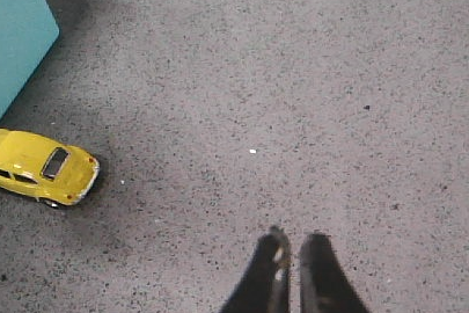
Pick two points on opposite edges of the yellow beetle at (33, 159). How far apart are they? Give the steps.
Physical size ≈ 4.5 cm
Endpoints: (23, 194), (40, 136)
Size in the image = sqrt((40 - 23)^2 + (194 - 136)^2) = 60 px
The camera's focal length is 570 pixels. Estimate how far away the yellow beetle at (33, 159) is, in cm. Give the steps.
Depth = focal length * physical size / size in the image = 570 * 4.5 / 60 = 42.8 cm
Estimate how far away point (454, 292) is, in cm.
36.8
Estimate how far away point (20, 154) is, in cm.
42.8
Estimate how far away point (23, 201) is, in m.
0.449
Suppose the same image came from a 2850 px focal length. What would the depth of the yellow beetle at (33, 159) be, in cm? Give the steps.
Depth = focal length * physical size / size in the image = 2850 * 4.5 / 60 = 213.8 cm
